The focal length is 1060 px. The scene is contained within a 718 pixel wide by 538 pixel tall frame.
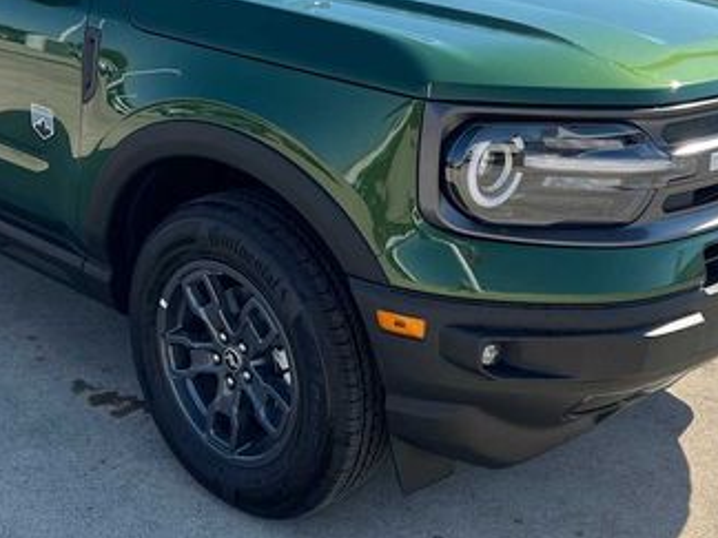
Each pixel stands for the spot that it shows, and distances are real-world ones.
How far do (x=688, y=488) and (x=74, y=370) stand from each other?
196cm

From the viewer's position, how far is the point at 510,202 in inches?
87.5

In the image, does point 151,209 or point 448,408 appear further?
point 151,209

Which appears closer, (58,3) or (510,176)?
(510,176)

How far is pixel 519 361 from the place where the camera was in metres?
2.26

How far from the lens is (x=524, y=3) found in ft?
8.93

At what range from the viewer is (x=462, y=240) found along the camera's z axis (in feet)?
7.30

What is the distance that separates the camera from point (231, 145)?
2.50 metres

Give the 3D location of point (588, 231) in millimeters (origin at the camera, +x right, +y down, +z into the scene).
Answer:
(479, -81, 2265)

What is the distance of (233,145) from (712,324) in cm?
115

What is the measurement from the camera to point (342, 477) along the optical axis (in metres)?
2.60

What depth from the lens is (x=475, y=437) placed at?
2361 mm

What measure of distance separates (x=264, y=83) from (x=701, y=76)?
978 millimetres

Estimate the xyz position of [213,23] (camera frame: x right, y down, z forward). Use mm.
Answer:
(-354, -600, 2548)

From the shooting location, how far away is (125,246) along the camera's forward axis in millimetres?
3027

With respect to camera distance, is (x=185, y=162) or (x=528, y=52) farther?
(x=185, y=162)

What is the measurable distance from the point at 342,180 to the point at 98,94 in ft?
2.91

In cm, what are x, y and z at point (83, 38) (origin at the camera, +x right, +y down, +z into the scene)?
(-75, -63, 283)

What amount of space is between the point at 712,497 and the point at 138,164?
71.9 inches

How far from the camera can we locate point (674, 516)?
298cm

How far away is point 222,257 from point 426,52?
75 centimetres
